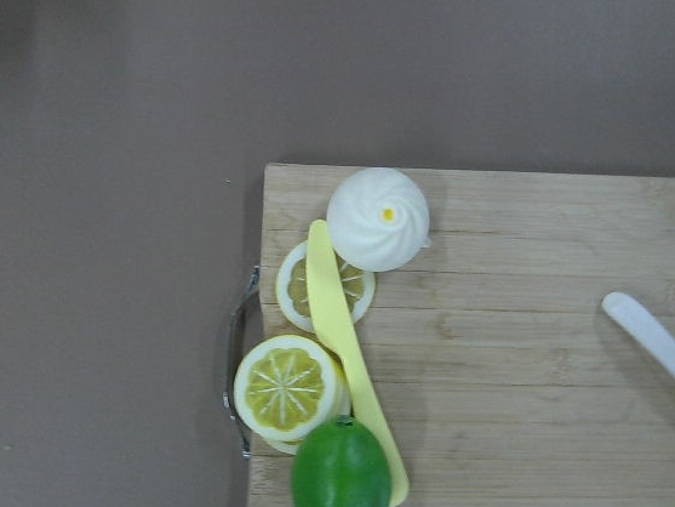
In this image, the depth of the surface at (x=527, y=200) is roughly 35.5 centimeters.
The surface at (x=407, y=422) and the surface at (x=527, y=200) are 15.6 centimeters apart.
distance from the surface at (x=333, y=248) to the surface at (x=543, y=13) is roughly 21.5 centimeters
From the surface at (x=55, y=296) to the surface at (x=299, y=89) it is 19.9 centimeters.
